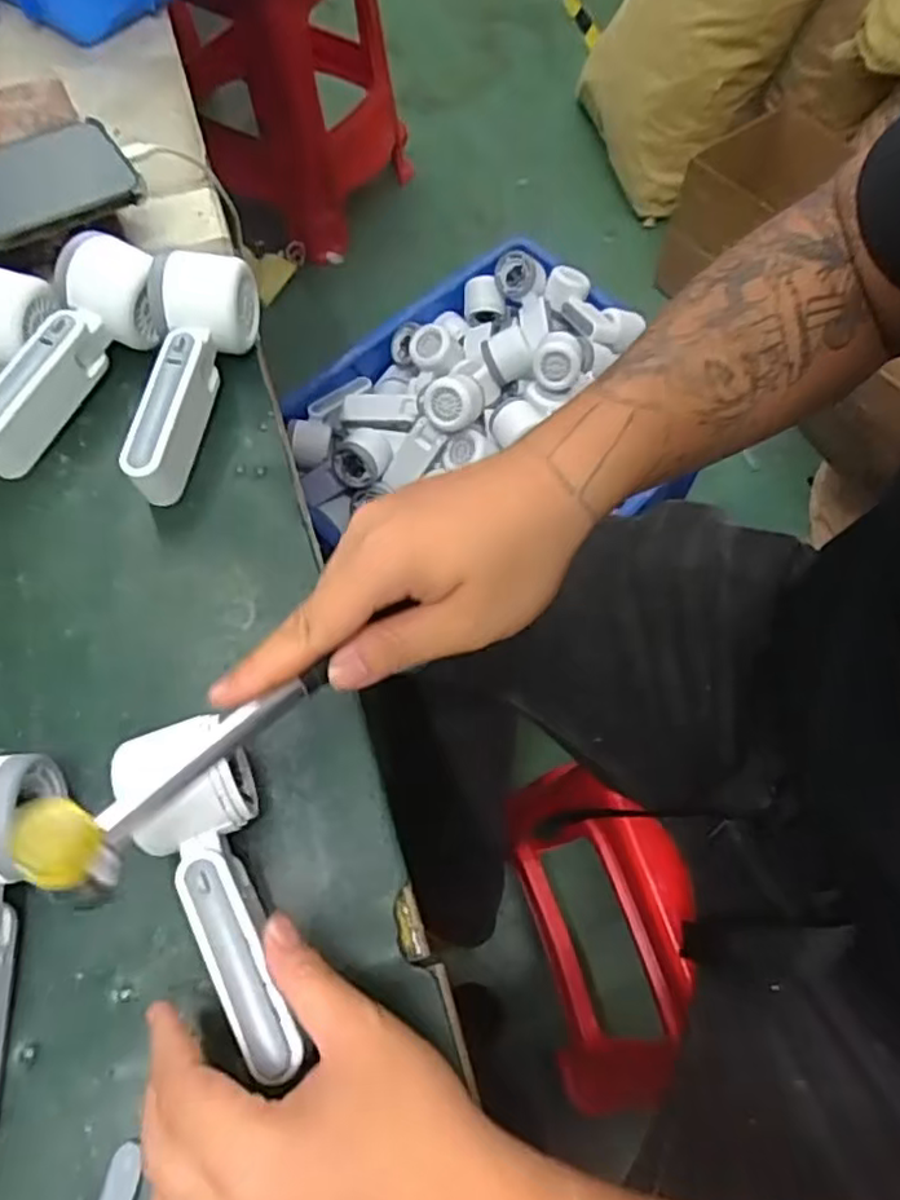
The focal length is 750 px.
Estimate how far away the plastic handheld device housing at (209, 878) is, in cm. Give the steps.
Endpoints: (132, 738), (300, 1074)
True span ≈ 17.7 cm
Apparent span = sqrt((300 - 132)^2 + (1074 - 738)^2) = 376 px
Distance = focal length * true span / apparent span = 750 * 17.7 / 376 = 35.3 cm
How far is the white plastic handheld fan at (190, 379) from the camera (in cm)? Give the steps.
Endpoints: (213, 253), (169, 507)
True span ≈ 16.1 cm
Apparent span = sqrt((213 - 169)^2 + (507 - 253)^2) = 258 px
Distance = focal length * true span / apparent span = 750 * 16.1 / 258 = 46.8 cm
